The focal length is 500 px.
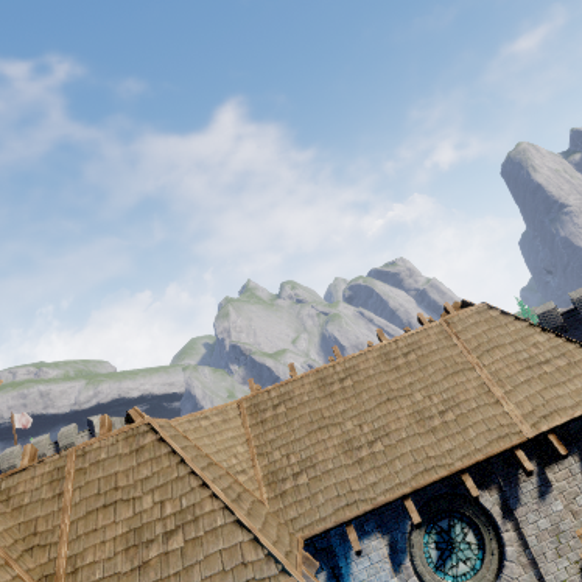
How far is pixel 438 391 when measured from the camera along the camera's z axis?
487 inches

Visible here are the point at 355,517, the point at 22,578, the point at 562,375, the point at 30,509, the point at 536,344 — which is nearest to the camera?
the point at 22,578

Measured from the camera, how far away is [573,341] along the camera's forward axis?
1243cm

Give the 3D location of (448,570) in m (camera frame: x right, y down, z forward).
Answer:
(3.38, 5.82, 11.17)

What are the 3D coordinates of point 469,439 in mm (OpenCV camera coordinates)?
(4012, 3270, 11401)

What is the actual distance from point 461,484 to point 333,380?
379cm

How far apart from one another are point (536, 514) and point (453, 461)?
2.02 metres

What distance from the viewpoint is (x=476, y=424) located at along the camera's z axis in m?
11.6

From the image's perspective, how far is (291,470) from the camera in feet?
38.9

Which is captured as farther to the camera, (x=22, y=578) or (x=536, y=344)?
(x=536, y=344)

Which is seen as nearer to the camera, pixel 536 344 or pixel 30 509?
pixel 30 509

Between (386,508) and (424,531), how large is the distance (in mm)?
929

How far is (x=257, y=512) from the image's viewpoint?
1026 centimetres

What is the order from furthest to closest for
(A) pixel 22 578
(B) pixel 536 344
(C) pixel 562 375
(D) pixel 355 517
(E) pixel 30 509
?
(B) pixel 536 344 → (C) pixel 562 375 → (D) pixel 355 517 → (E) pixel 30 509 → (A) pixel 22 578

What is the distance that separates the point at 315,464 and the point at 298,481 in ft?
1.72

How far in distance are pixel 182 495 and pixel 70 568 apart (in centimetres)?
192

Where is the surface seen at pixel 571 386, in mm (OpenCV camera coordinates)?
(6600, 2216, 11658)

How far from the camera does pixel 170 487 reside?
31.1 feet

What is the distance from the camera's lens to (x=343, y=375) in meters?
13.3

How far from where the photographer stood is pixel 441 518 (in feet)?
37.5

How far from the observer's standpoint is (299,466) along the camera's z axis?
1190 cm

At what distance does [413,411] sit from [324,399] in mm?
2218

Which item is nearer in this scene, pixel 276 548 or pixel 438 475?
pixel 276 548
